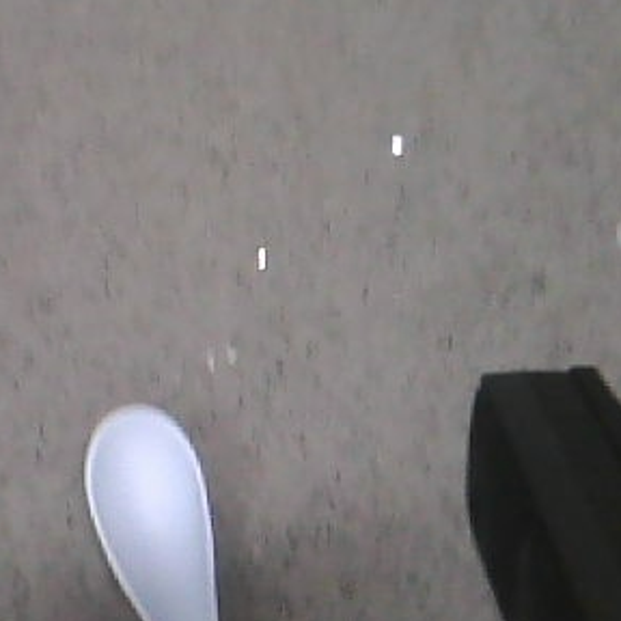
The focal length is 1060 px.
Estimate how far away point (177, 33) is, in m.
0.482
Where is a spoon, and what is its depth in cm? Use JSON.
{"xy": [147, 488], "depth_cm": 33.5}
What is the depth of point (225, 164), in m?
0.437
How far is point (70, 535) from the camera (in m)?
0.342
